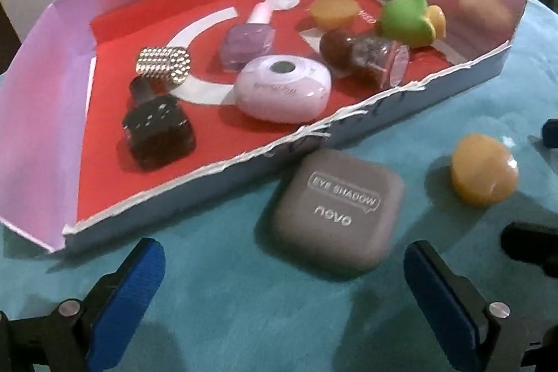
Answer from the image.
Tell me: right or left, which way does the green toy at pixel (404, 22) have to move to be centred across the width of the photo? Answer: Left
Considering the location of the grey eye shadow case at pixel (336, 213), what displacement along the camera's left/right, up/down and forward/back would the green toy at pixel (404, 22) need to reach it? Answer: Left: 6.0 centimeters, then down: 11.1 centimeters, then back: 6.5 centimeters
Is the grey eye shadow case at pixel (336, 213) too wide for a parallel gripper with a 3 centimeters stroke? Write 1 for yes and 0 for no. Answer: 1
